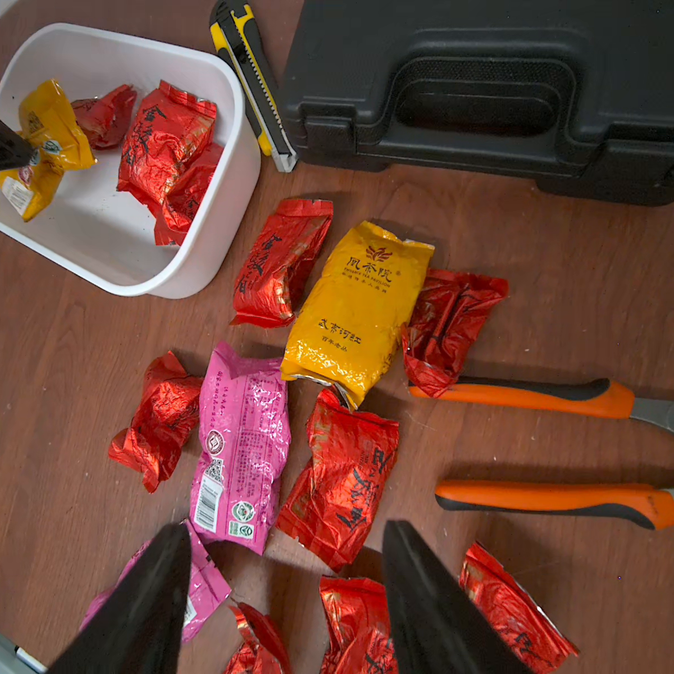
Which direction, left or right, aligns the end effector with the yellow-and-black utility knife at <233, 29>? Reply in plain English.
Left for the yellow-and-black utility knife at <233, 29>.

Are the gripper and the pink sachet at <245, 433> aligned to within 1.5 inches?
No

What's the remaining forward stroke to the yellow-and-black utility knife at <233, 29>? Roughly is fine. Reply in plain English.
12 inches.

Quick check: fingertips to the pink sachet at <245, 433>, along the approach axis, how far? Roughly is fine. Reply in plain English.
Something like 5 inches.

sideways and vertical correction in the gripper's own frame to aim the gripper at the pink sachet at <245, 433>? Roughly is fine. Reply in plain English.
Move 1 inch left and 3 inches down.

